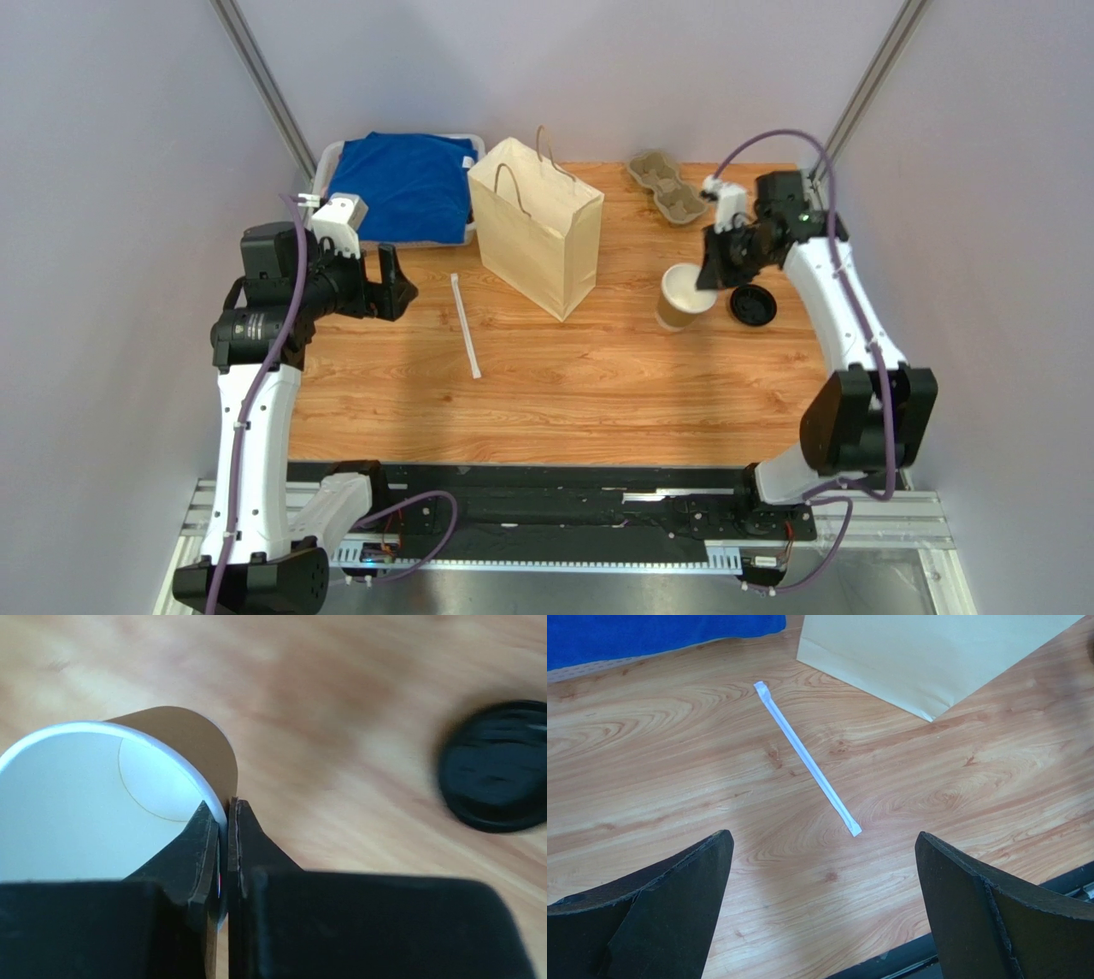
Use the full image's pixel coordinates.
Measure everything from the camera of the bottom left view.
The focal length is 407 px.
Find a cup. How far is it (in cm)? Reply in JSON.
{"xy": [99, 802], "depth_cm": 17.4}
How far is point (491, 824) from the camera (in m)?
0.267
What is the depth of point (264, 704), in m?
0.302
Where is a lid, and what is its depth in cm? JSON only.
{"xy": [513, 764], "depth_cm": 26.0}
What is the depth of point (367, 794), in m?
0.301
